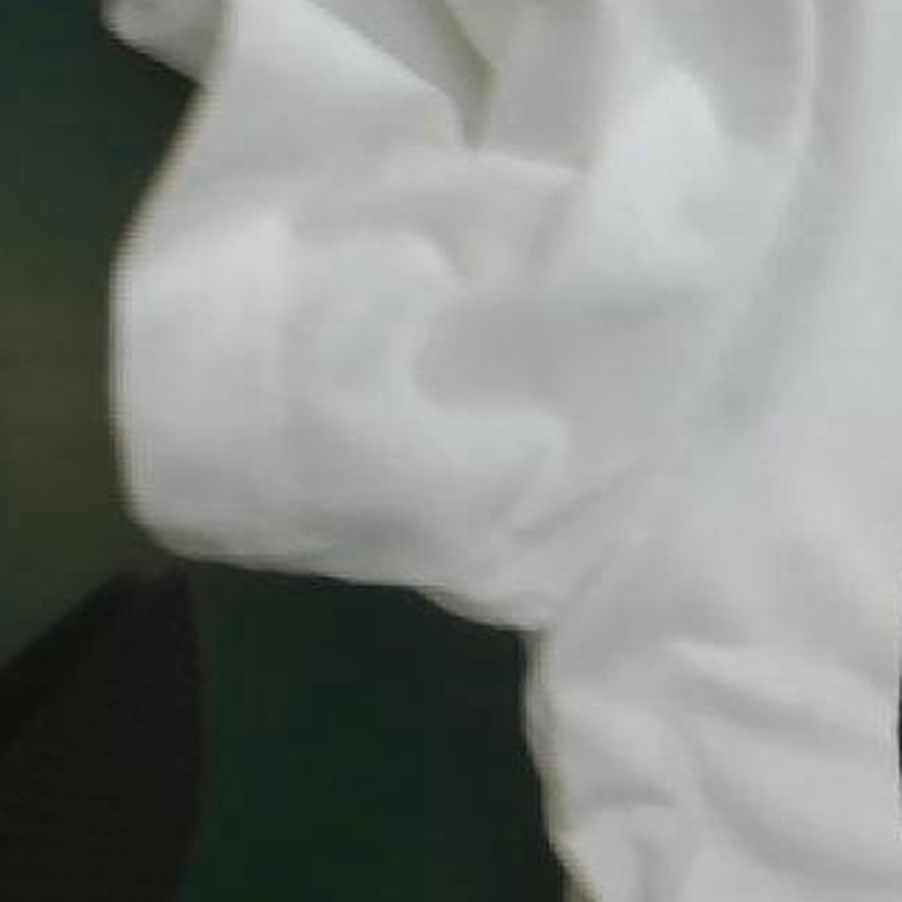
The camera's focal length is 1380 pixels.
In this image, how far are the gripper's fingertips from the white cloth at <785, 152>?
129 mm
